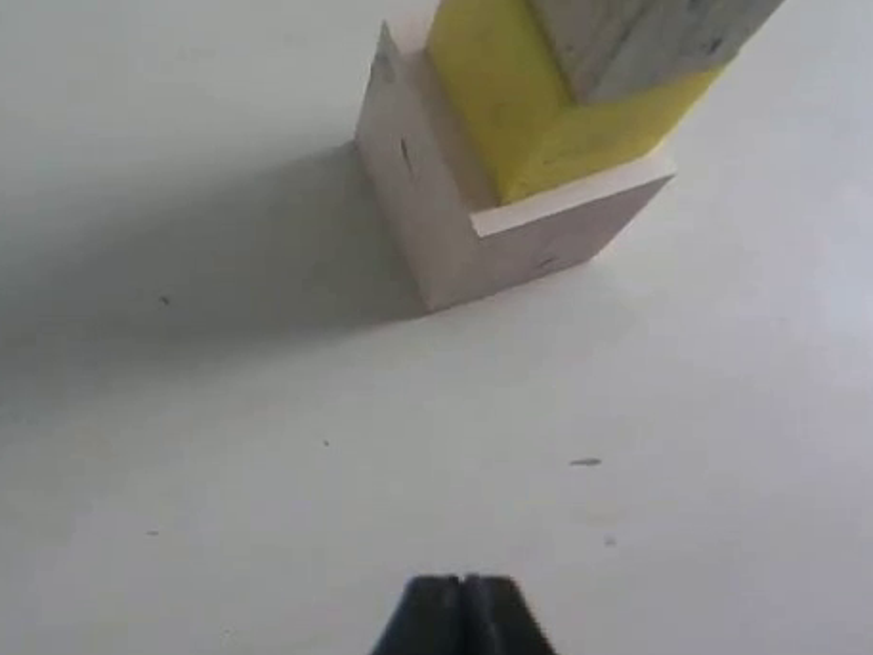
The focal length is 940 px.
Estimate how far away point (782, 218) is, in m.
0.435
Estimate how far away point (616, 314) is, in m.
0.401
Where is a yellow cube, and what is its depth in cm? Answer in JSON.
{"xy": [537, 138], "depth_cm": 27.3}
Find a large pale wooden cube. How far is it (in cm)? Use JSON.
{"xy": [470, 247], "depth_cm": 31.7}
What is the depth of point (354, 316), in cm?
37.2
